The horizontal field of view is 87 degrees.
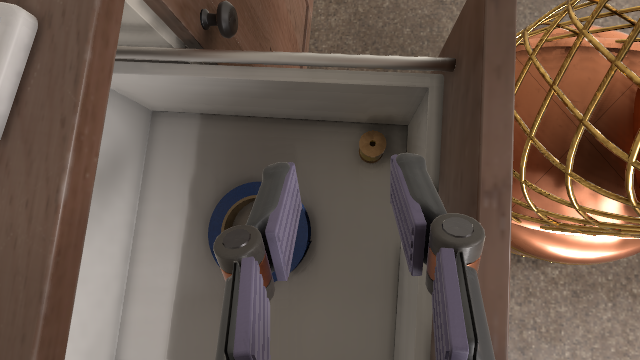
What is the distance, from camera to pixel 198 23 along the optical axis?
33.2 centimetres

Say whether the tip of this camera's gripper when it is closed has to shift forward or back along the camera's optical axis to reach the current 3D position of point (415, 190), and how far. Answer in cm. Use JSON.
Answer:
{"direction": "back", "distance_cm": 2.1}

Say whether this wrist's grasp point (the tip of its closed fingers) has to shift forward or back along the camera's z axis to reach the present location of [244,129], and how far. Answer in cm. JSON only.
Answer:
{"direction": "forward", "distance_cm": 27.6}

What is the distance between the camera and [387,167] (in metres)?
0.388

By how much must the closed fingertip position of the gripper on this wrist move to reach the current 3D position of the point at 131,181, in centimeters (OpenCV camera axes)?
(-23.4, -0.7, 26.5)

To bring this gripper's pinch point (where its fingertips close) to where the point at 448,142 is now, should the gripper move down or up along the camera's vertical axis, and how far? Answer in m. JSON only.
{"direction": "up", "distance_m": 0.036}

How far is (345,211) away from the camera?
387 millimetres

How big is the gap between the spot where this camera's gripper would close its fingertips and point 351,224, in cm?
25.4

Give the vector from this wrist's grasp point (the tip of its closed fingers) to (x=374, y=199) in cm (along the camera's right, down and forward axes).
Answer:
(5.2, 1.4, 25.0)

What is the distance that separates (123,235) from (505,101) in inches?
15.99

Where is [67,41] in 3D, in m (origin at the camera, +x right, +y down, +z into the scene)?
(-0.144, -0.079, 0.192)

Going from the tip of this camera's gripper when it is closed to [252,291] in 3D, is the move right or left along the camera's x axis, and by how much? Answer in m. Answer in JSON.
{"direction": "left", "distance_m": 0.027}

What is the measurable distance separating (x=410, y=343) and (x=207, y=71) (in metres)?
0.291

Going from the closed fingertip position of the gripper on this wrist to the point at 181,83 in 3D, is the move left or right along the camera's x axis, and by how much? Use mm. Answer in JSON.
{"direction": "left", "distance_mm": 143}

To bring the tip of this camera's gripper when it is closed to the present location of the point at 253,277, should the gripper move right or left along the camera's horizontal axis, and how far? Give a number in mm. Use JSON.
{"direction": "left", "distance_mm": 28}

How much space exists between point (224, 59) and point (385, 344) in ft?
1.066

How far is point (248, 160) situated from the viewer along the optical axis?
407 mm

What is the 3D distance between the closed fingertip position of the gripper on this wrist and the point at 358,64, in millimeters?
156

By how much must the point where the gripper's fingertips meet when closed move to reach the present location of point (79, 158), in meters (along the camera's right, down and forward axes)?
(-0.145, -0.021, 0.054)

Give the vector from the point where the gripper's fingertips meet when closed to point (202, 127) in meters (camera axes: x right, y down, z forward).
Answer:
(-0.155, -0.074, 0.282)
